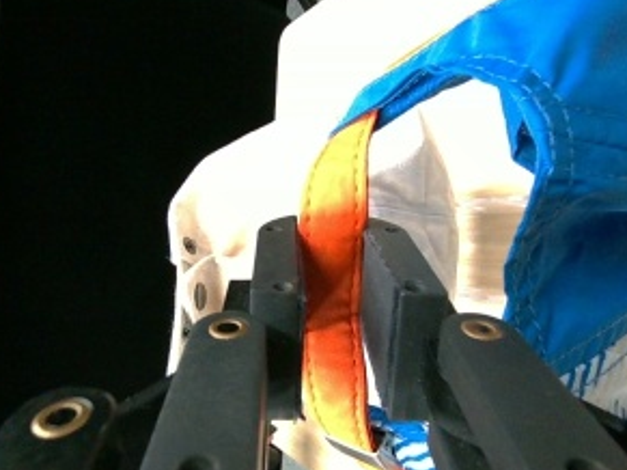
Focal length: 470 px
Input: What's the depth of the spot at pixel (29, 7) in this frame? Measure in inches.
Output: It's roughly 43.2 inches from the lens.
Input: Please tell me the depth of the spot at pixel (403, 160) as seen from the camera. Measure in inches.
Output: It's 9.2 inches away.
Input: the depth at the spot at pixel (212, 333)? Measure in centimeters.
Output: Depth: 7.3 centimeters.
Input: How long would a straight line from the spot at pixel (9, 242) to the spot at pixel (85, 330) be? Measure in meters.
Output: Estimated: 0.284 meters.
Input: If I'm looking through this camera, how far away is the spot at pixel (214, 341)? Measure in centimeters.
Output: Roughly 7.1 centimeters from the viewpoint.
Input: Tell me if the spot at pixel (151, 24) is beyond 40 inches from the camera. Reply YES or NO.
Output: YES
